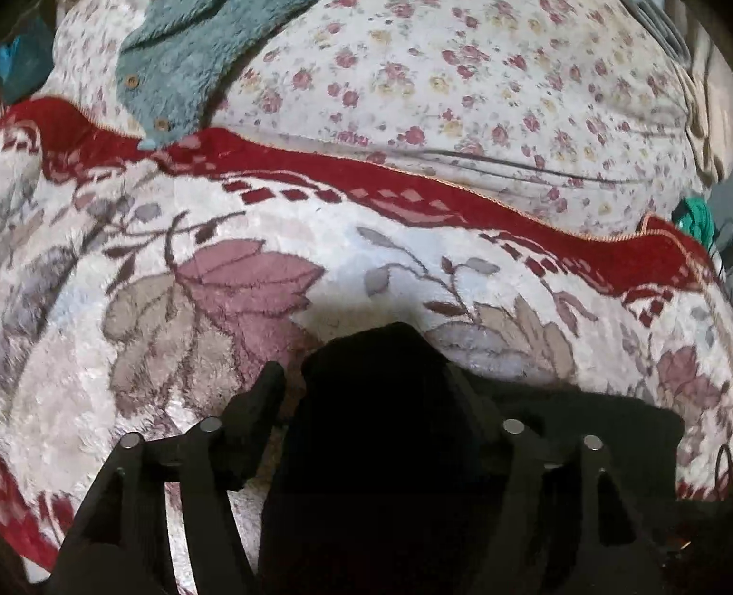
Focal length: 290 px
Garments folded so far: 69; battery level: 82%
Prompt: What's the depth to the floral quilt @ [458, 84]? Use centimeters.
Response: ~28.9cm.

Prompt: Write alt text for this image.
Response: A robot gripper reaches over dark fabric on a patterned blanket, with other textiles behind it.

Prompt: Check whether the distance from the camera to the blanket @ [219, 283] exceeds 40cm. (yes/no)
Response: No.

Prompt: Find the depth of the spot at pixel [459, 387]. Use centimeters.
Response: ~10.0cm.

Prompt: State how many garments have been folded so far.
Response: 69 garments have been folded so far.

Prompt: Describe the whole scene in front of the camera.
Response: A thick cream blanket with large leaf patterns and a dark red border is spread out, with a white fabric covered in small flowers behind it. A fuzzy blue-green garment with buttons lies at the upper left. Dark fabric and black gripper fingers fill the lower part of the view.

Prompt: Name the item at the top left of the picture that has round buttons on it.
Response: A fuzzy blue-green garment

